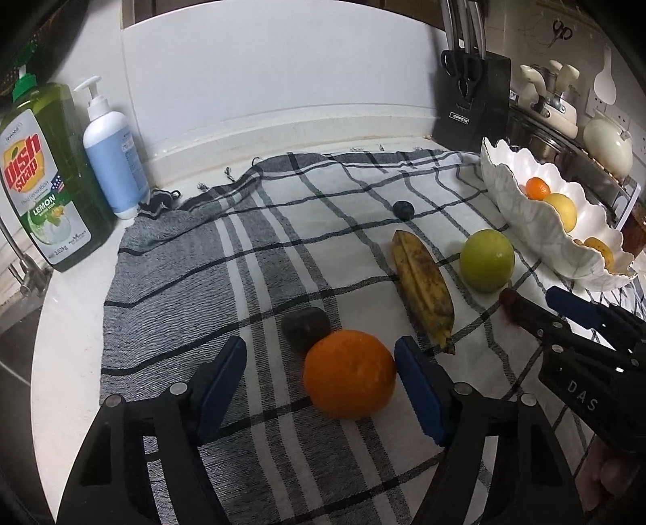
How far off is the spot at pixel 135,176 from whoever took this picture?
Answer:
The estimated depth of the spot at pixel 135,176 from the camera is 213mm.
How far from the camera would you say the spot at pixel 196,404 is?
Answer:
Relative to the camera, the spot at pixel 196,404 sits at a depth of 63mm.
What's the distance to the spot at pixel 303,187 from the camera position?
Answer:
The distance from the camera to the spot at pixel 303,187 is 260mm.
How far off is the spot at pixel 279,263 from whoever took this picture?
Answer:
The distance from the camera to the spot at pixel 279,263 comes out to 188mm.
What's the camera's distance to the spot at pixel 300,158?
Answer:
From the viewpoint of this photo, the spot at pixel 300,158 is 288mm away.
